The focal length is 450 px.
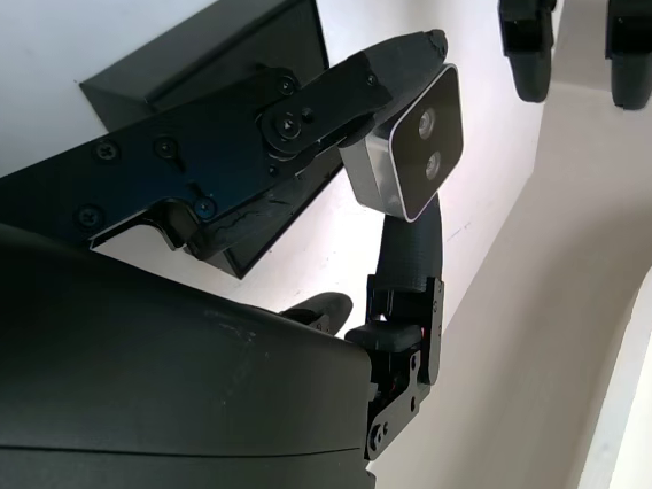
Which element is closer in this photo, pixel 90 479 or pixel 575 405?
pixel 90 479

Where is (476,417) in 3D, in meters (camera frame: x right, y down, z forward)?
(0.208, 0.238, 0.619)

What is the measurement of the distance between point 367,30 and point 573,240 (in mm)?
621

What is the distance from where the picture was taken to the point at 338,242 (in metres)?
0.32

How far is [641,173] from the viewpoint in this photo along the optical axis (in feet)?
2.54

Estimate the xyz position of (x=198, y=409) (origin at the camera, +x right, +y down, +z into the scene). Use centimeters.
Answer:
(-1.8, 2.3, 6.5)

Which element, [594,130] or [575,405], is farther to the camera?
[594,130]

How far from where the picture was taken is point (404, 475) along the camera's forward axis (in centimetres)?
59.5

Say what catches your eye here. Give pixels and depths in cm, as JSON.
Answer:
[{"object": "box", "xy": [222, 45], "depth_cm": 14.1}]

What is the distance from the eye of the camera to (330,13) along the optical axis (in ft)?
0.78

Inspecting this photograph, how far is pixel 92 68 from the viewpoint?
14.6 cm

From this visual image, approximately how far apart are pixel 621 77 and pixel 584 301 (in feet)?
1.81

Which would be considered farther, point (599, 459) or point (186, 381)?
point (599, 459)

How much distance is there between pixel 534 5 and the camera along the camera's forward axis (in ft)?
0.73

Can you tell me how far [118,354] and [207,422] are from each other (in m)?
0.02

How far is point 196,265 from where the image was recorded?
218 millimetres

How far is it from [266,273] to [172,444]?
0.21 metres

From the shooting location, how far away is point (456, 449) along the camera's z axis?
60.2 centimetres
